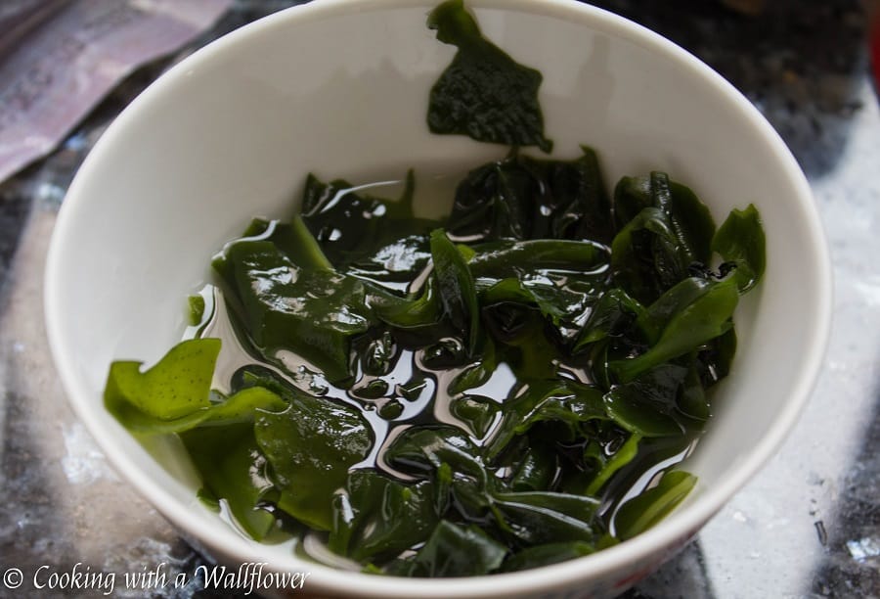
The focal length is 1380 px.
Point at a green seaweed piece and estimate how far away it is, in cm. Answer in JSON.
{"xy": [312, 454], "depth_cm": 20.8}
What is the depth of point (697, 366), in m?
0.214
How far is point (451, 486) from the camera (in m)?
0.200
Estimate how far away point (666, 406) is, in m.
0.214
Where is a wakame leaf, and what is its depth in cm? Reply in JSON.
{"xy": [180, 392], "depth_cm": 20.6}
